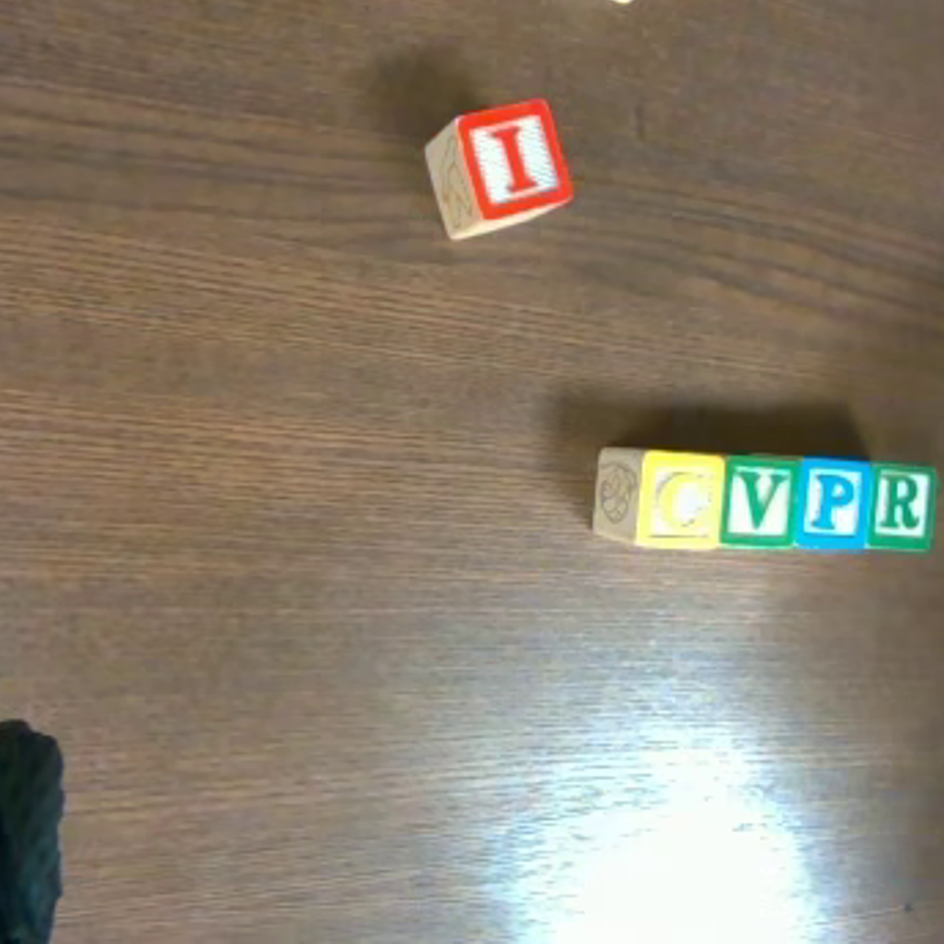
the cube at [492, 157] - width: 3.9cm
